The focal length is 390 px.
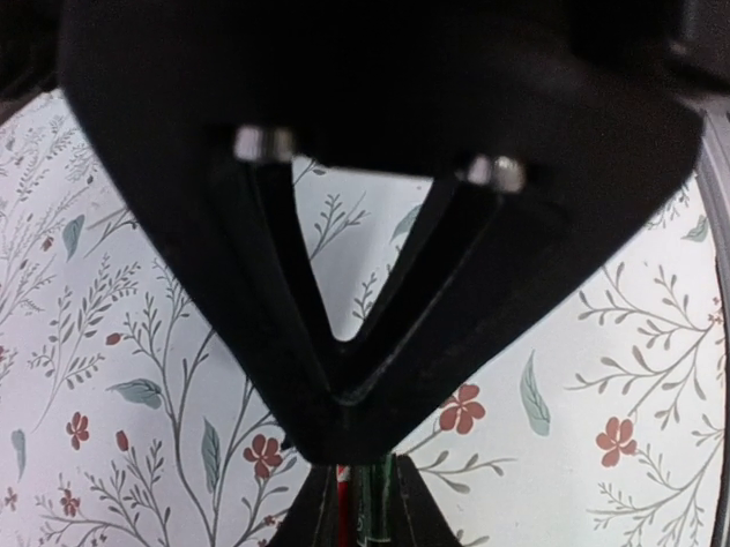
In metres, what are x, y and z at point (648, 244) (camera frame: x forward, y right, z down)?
(0.153, 0.134, -0.014)

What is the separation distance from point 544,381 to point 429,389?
94mm

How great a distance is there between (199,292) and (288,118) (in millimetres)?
26

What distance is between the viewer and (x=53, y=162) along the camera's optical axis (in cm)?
24.0

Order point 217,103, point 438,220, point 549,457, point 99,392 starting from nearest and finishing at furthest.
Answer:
point 217,103, point 438,220, point 549,457, point 99,392

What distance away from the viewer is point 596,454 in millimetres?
117

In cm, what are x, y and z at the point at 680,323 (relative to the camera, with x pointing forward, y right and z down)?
(13.4, 13.8, 2.2)

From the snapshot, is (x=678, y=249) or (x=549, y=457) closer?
(x=549, y=457)

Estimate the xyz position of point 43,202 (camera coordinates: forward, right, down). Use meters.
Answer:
(0.218, -0.235, -0.051)

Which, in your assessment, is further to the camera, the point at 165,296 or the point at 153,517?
the point at 165,296

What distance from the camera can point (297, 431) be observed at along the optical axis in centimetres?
6.6

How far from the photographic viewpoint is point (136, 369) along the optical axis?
152 millimetres

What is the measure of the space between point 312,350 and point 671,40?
2.31 inches

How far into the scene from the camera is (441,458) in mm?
125

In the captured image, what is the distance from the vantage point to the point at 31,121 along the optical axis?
0.289 metres

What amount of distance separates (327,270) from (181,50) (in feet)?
0.455

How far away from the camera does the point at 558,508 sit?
0.110 metres

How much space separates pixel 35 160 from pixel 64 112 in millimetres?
65

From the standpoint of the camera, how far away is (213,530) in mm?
118

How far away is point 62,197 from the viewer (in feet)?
0.706

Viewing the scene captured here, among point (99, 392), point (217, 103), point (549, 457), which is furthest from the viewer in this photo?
point (99, 392)

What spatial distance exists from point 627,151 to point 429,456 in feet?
0.394
